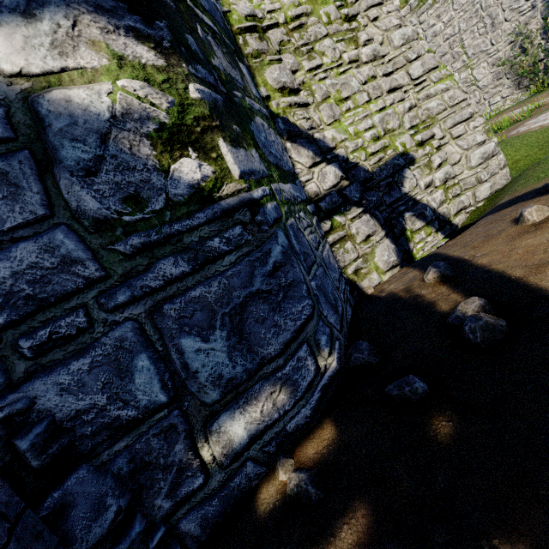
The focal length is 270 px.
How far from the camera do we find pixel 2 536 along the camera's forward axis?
1.10 m

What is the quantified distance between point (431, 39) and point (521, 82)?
6.27 metres

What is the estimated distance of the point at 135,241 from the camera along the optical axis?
1.64 meters

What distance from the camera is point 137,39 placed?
67.8 inches

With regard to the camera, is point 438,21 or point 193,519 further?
point 438,21

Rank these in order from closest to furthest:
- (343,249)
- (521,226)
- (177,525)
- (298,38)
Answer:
(177,525) < (521,226) < (343,249) < (298,38)

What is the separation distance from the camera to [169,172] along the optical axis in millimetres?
1716

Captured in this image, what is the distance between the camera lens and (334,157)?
5.22 metres

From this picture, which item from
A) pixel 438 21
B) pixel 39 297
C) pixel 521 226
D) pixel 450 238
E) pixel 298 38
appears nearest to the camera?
pixel 39 297

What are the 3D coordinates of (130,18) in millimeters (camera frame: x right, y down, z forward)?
(-899, -1602, 1718)

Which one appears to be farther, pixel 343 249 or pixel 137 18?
pixel 343 249

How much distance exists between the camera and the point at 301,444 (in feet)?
6.72

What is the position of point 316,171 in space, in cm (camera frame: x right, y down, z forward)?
(74, -183, 489)

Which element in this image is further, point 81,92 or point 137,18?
point 137,18

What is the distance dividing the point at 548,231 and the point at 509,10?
67.2 feet

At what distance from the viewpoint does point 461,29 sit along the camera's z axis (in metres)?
16.5

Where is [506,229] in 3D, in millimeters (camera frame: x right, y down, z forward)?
(2955, -574, 3496)

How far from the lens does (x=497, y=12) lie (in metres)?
15.1

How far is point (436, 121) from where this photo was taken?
602 cm

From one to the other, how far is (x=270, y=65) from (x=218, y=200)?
14.6 feet

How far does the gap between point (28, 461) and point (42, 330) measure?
25.4 inches

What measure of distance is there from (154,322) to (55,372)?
0.54 m

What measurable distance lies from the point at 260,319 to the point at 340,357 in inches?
45.4
